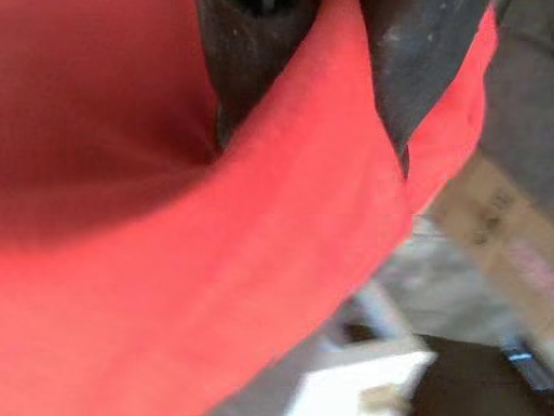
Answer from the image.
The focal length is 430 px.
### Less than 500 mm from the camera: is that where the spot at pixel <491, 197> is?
No

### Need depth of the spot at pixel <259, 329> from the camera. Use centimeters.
7.7 cm

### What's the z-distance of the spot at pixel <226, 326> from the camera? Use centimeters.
7.3 cm

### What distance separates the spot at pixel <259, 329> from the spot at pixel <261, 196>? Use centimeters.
2.9 cm

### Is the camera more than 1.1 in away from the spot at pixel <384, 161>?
Yes

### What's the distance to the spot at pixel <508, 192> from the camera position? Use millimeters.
916 mm

